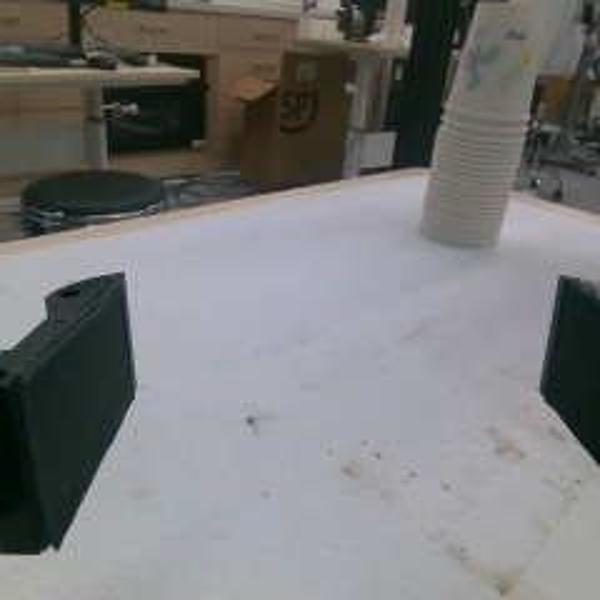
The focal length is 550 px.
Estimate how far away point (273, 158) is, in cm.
261.8
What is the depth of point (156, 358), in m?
0.289
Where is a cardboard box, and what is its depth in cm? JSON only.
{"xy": [298, 106], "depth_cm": 256.7}
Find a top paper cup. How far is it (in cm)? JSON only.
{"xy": [493, 81], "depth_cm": 41.9}
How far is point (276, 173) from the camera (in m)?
2.655
